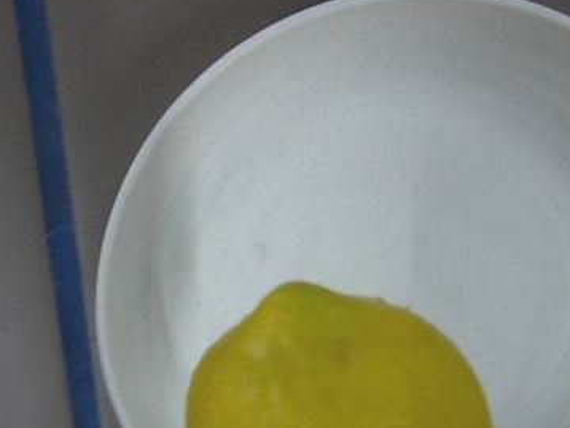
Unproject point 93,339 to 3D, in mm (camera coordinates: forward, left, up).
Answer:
(254, 66, -44)

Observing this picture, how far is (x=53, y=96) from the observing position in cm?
23.9

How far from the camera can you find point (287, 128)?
23.6 cm

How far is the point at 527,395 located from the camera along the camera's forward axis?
0.26 meters

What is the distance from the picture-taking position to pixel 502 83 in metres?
0.23

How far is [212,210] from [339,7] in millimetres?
75

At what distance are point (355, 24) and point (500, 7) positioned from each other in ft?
0.13

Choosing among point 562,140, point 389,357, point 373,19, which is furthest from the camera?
point 562,140

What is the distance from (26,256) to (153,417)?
2.72 inches

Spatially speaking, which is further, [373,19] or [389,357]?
[373,19]

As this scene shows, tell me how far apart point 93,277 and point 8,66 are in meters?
0.07

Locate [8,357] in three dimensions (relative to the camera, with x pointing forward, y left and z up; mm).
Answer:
(255, 96, -50)

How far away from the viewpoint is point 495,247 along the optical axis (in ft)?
0.81

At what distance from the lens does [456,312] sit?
25.1 centimetres

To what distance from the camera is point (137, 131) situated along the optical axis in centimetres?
24.2

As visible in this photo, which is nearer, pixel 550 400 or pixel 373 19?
pixel 373 19

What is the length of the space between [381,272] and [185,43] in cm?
9.8

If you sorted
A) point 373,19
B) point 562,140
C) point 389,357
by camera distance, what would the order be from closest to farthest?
point 389,357 → point 373,19 → point 562,140

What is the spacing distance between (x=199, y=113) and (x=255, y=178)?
0.03 metres

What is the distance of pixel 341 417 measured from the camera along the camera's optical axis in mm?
128

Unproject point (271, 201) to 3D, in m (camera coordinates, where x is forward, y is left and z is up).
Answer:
(0.242, 0.004, 0.004)

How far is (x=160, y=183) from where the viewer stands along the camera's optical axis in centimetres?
22.6

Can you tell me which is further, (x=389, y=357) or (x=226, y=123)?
(x=226, y=123)
